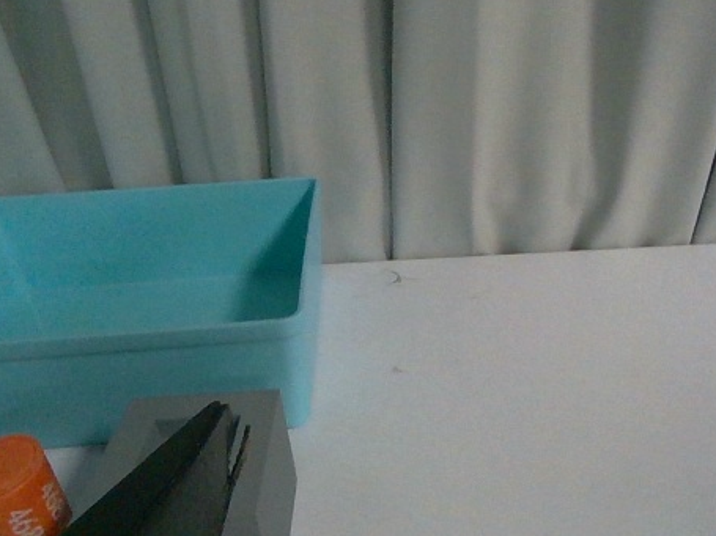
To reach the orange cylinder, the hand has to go left.
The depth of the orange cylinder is 324 mm.
